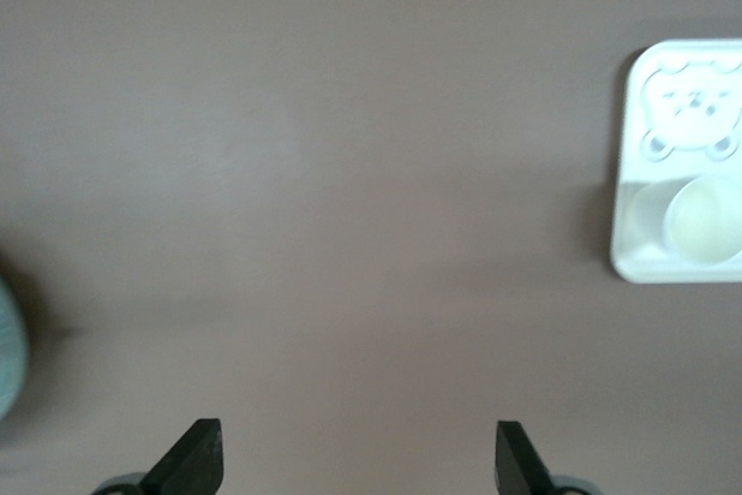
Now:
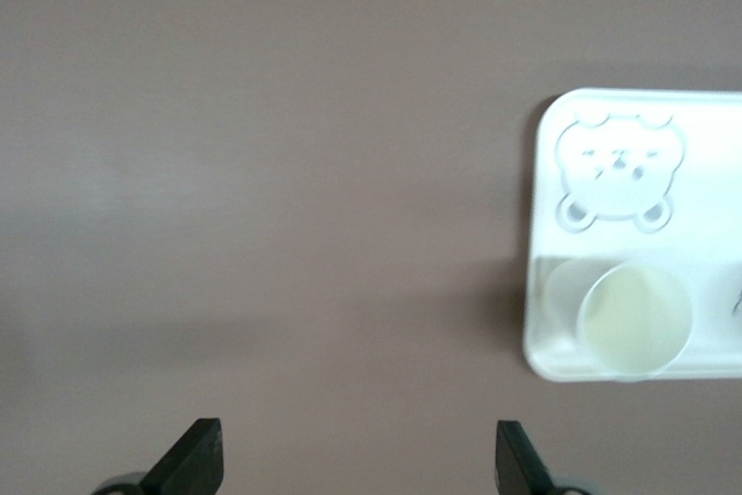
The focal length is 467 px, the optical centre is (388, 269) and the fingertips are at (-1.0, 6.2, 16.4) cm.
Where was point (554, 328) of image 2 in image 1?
[637, 240]
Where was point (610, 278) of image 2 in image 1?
[685, 197]
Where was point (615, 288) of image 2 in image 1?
[691, 205]
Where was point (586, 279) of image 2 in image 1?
[666, 198]
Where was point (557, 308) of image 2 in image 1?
[640, 223]
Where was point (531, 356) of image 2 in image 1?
[617, 262]
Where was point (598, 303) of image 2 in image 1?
[677, 216]
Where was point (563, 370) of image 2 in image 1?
[644, 274]
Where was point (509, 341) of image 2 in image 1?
[598, 252]
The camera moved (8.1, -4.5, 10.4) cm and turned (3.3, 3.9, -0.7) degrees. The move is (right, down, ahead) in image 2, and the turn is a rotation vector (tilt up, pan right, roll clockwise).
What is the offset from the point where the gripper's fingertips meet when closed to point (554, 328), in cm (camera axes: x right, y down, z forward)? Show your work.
In image 1: (637, 240)
Lens distortion: small
Without the rotation = (637, 240) rotated by (-3.3, -3.9, 0.7) degrees = (597, 270)
Parallax in y = 270 - 328 = -58 px
Pixels from centre = 270 - 269 = 1 px
Depth = (focal length · move down - pixels from centre · move ahead) / parallax = (467 · (-4.5) - 1 · 10.4) / (-58) = (-2101.5 - 10.4) / (-58) = -2111.9 / (-58) = 36.4 cm
Right of the camera = (x - centre x) · depth / focal length = (554 - 388) · 36.4 / 467 = 12.9 cm
Down from the camera = (y - centre y) · depth / focal length = (328 - 269) · 36.4 / 467 = 4.6 cm
From the fingertips = (right, down, depth) - fingertips = (12.9, 4.6, 36.4) - (-1.0, 6.2, 16.4) = (13.9, -1.6, 20.0) cm
Between the fingers? no
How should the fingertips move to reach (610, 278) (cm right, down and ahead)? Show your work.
In image 1: (685, 197)
Lens distortion: small
Without the rotation = (685, 197) rotated by (-3.3, -3.9, 0.7) degrees = (641, 230)
Parallax in y = 230 - 278 = -48 px
Pixels from centre = 230 - 269 = -39 px
Depth = (focal length · move down - pixels from centre · move ahead) / parallax = (467 · (-4.5) - (-39) · 10.4) / (-48) = (-2101.5 - (-405.6)) / (-48) = -1695.9 / (-48) = 35.3 cm
Right of the camera ≈ 16.9 cm
Down from the camera ≈ 0.7 cm
From the fingertips = (right, down, depth) - fingertips = (16.9, 0.7, 35.3) - (-1.0, 6.2, 16.4) = (17.9, -5.5, 18.9) cm
Between the fingers? no
